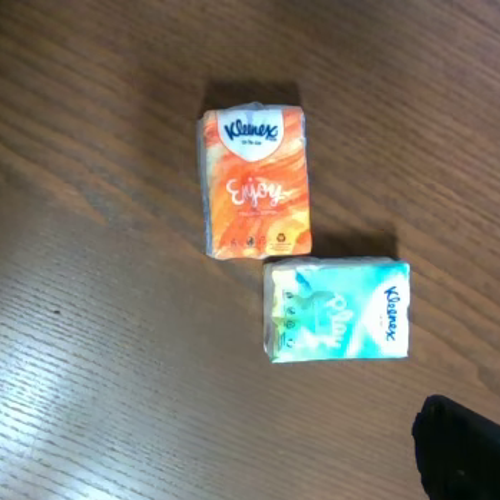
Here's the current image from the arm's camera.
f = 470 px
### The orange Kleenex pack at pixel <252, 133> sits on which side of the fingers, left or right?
My answer: right.

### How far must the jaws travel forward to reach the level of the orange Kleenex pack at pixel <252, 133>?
Approx. 16.2 cm.

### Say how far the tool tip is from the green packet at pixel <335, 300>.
The gap is 16.2 cm.

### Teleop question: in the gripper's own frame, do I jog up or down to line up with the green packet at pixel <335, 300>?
Move down.

